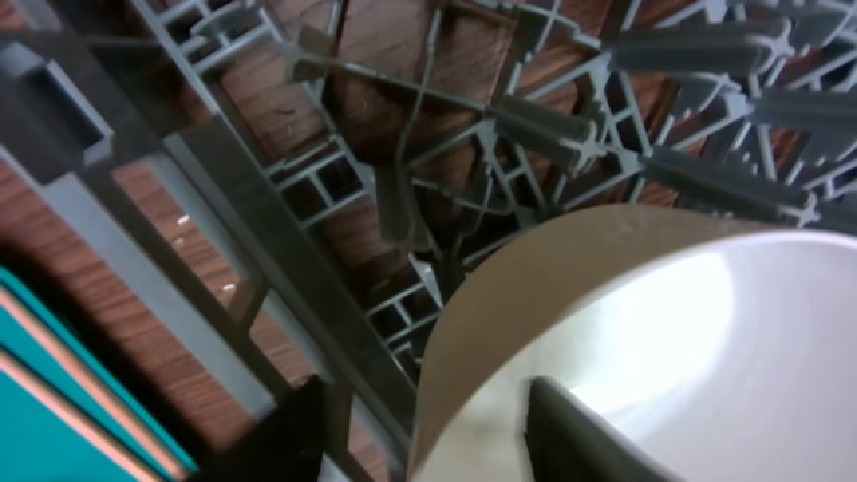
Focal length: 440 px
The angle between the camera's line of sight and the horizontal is 66 deg.
